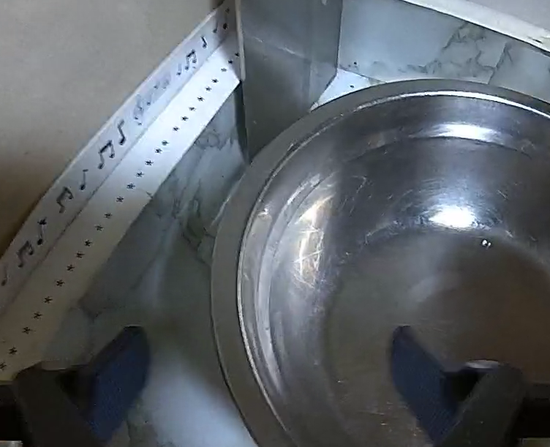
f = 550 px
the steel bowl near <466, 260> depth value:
23.1 centimeters.
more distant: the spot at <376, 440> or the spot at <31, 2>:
The spot at <376, 440>.
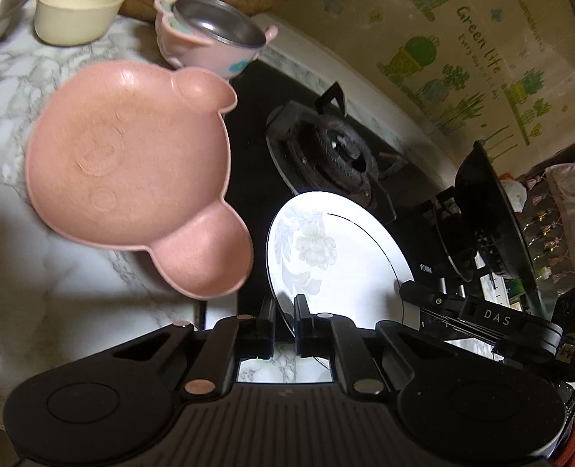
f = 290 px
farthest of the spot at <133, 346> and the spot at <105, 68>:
The spot at <105, 68>.
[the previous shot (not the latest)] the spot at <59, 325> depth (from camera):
15.5 centimeters.
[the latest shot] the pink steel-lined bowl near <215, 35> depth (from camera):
23.8 centimeters.
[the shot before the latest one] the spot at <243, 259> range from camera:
17.0 centimeters.
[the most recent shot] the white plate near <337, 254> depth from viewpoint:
21.9 centimeters.
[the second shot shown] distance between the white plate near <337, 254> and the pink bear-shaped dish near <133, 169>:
17.4 centimeters.
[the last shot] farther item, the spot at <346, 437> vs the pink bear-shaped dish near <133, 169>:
The pink bear-shaped dish near <133, 169>.
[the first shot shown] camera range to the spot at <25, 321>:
15.0 centimeters.
